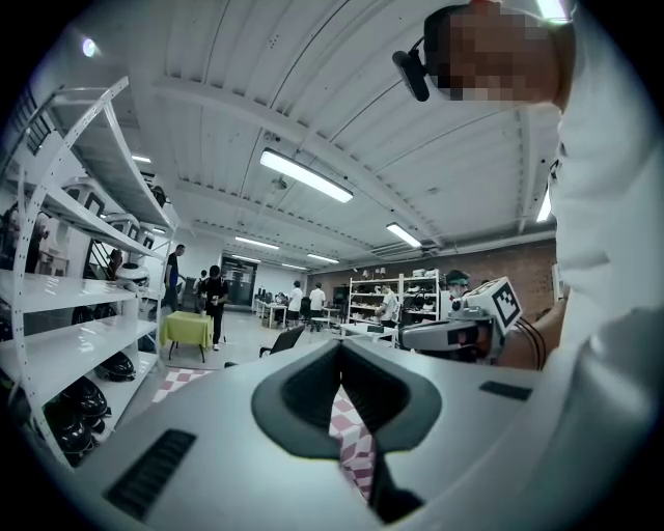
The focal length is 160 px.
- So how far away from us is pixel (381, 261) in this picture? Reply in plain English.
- The camera is 4.69 m from pixel (381, 261).
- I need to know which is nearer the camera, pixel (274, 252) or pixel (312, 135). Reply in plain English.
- Closer: pixel (312, 135)
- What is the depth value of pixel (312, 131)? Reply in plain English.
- 1.32 m or so.
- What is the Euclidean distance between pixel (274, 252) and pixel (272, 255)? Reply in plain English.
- 0.14 m
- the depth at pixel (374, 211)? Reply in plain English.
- 2.86 m or so.
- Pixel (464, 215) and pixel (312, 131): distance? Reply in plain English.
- 2.99 m
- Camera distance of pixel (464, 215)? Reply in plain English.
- The camera is 2.47 m from pixel (464, 215).
